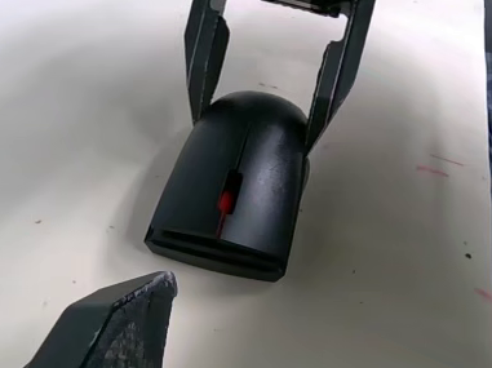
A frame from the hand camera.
Input: How wide should I open the fingers to get around the mouse at (225, 216)?
A) 1.8cm B) 2.7cm C) 3.9cm D) 5.7cm
Output: D) 5.7cm
